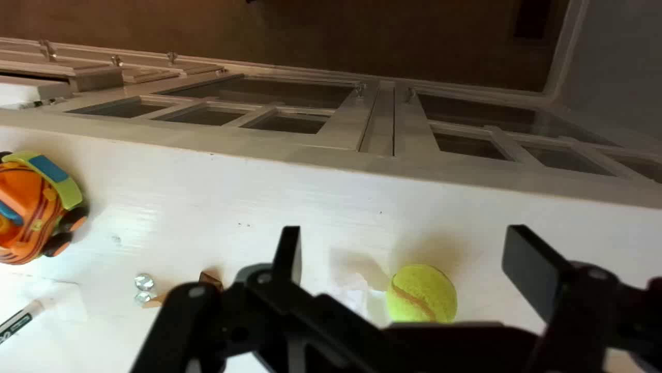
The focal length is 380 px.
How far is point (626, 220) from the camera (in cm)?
32.8
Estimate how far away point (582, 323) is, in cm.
8.8
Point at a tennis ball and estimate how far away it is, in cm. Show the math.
Pixel: (421, 296)
Edges: (385, 292), (456, 293)
Span in pixels = sqrt((456 - 385)^2 + (293 - 292)^2) = 71 px
Actual span: about 6.4 cm
Distance from the camera = focal length * actual span / span in pixels = 380 * 6.4 / 71 = 34.3 cm
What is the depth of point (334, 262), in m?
0.382
